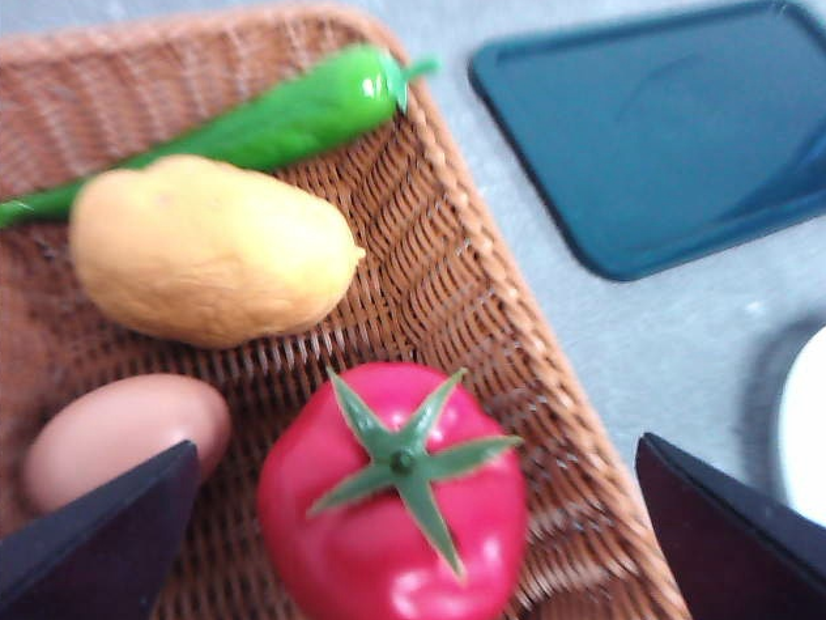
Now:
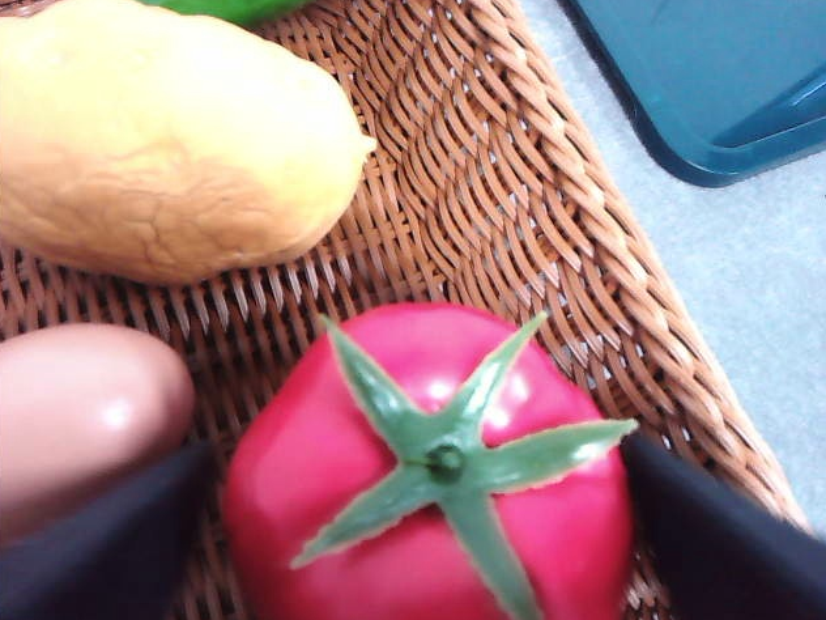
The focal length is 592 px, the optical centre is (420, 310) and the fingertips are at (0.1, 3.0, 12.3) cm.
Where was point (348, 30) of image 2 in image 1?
[348, 166]
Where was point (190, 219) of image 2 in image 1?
[239, 304]
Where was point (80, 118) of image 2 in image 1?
[175, 240]
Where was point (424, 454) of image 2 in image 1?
[388, 456]
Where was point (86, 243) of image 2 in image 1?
[166, 319]
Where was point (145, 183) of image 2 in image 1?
[213, 282]
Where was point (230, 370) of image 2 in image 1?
[254, 411]
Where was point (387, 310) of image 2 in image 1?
[368, 366]
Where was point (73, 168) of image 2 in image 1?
[169, 271]
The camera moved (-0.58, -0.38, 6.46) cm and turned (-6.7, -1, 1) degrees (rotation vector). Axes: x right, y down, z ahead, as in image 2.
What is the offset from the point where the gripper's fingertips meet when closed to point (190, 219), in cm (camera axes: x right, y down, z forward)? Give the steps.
Same point in image 1: (239, 304)
Lens distortion: small
Corrected for the turn = (239, 304) rotated by (6.7, 1, -1) degrees = (248, 238)
Parallax in x = 248 − 190 = 58 px
Pixels from centre = 248 − 420 = -172 px
Depth = (focal length × move right − pixels from centre × move ahead) ÷ parallax = (592 × (-0.58) − (-172) × 6.46) ÷ 58 = (-343.36 − (-1111.12)) ÷ 58 = 767.76 ÷ 58 = 13.2 cm
Right of the camera = (x − centre x) × depth ÷ focal length = (190 − 420) × 13.2 ÷ 592 = -5.1 cm
Down from the camera = (y − centre y) × depth ÷ focal length = (219 − 310) × 13.2 ÷ 592 = -2.0 cm
From the fingertips = (right, down, depth) − fingertips = (-5.1, -2.0, 13.2) − (0.1, 3.0, 12.3) = (-5.2, -5.0, 0.9) cm
If I closed now, would that point be between the fingertips? no
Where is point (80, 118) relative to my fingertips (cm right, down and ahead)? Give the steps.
Same point in image 1: (175, 240)
Lens distortion: small
Corrected for the turn = (175, 240) rotated by (6.7, 1, -1) degrees = (180, 174)
Parallax in x = 180 − 80 = 100 px
Pixels from centre = 180 − 420 = -240 px
Depth = (focal length × move right − pixels from centre × move ahead) ÷ parallax = (592 × (-0.58) − (-240) × 6.46) ÷ 100 = (-343.36 − (-1550.4)) ÷ 100 = 1207.04 ÷ 100 = 12.1 cm
Right of the camera = (x − centre x) × depth ÷ focal length = (80 − 420) × 12.1 ÷ 592 = -6.9 cm
Down from the camera = (y − centre y) × depth ÷ focal length = (118 − 310) × 12.1 ÷ 592 = -3.9 cm
From the fingertips = (right, down, depth) − fingertips = (-6.9, -3.9, 12.1) − (0.1, 3.0, 12.3) = (-7.0, -6.9, -0.2) cm
If I closed now, would that point be between the fingertips? no
